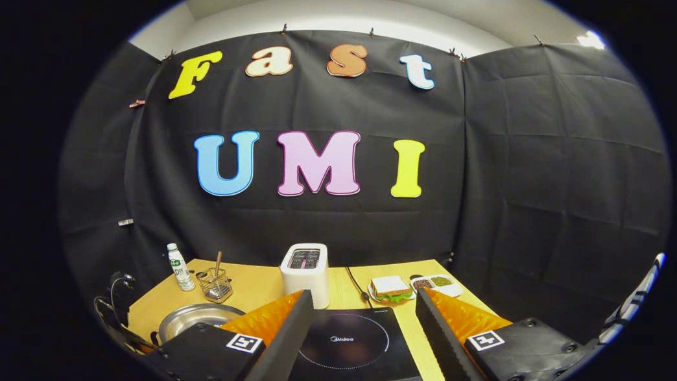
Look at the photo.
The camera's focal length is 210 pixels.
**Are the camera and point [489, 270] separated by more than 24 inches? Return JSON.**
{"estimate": true}

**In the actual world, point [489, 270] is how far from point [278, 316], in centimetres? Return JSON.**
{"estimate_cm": 110}

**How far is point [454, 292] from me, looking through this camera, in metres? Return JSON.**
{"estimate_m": 0.50}

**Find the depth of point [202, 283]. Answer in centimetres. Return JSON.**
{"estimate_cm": 52}

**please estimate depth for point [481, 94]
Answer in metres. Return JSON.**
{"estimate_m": 0.85}

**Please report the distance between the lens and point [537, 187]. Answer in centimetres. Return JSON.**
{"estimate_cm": 58}

